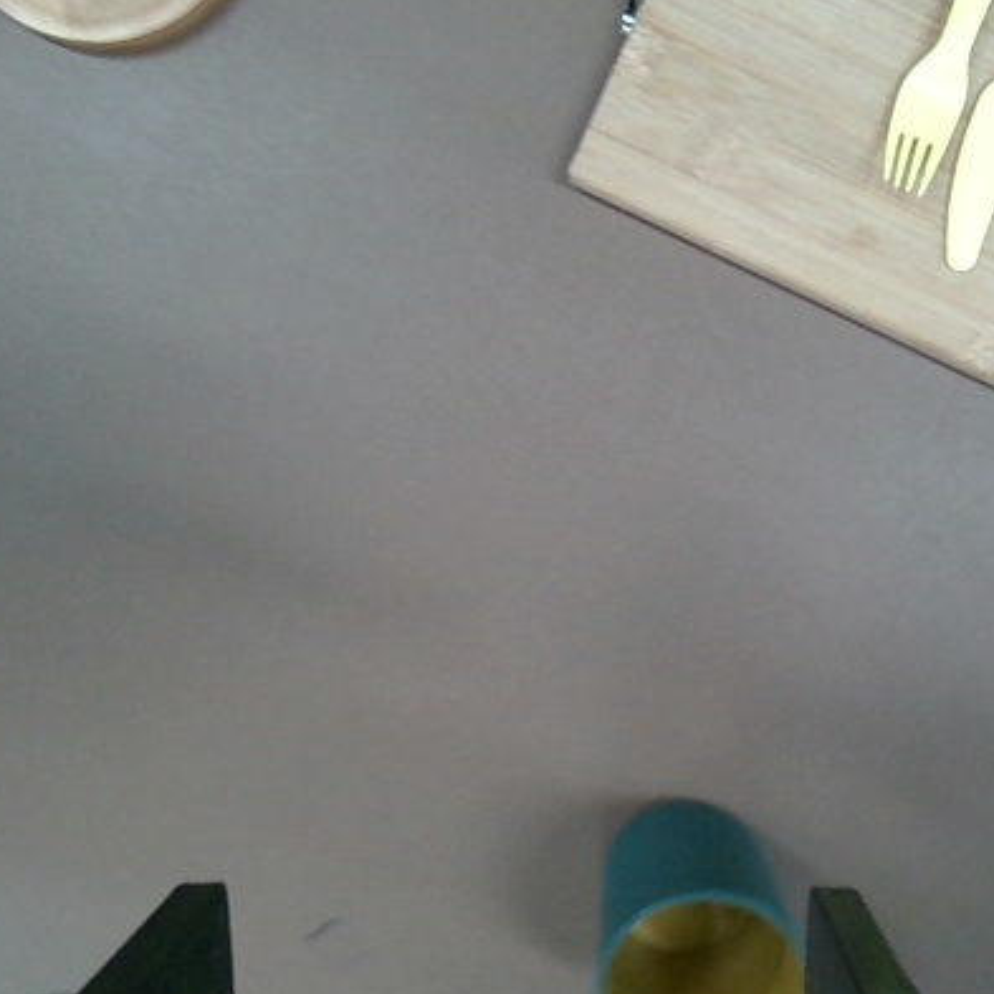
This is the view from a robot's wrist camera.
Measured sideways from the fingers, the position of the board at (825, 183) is 0.11 m to the right.
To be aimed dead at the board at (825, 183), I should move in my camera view up.
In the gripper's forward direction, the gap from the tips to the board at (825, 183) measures 0.25 m.
